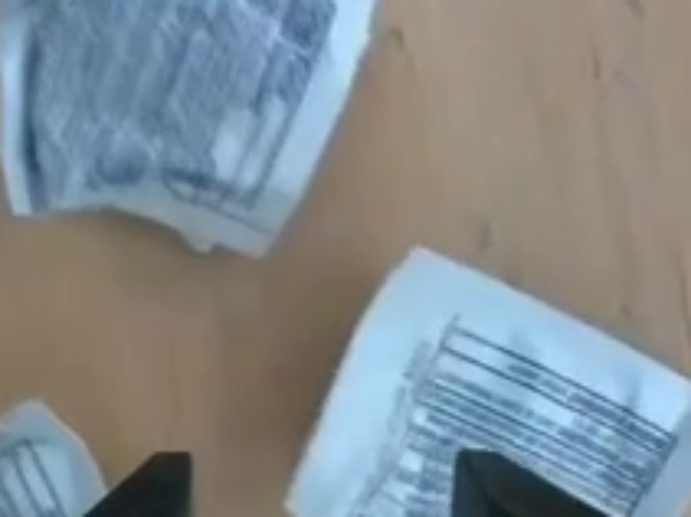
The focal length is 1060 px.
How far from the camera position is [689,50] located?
13.2 centimetres

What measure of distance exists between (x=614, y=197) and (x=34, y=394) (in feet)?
0.25

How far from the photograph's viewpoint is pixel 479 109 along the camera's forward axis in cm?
13.2

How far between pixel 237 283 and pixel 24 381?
0.03 metres

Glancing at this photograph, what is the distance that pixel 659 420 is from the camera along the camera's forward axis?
134 mm

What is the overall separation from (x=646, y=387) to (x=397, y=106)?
4.6 cm

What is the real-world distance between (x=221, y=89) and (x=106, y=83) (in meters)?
0.01

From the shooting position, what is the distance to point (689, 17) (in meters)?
0.13

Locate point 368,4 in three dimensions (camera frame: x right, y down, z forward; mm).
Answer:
(2, -28, 119)

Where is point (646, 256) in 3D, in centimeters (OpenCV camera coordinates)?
(3.6, 0.0, 13.4)

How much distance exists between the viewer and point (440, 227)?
133 mm

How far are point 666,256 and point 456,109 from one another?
1.23 inches

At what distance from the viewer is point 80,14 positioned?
0.12m

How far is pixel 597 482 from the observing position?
134 millimetres

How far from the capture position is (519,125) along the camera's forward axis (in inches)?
5.20

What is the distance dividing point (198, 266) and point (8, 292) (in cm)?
2.4

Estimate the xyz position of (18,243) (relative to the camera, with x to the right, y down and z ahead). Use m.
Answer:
(-0.041, -0.002, 0.131)

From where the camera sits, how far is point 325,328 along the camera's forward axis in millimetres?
133
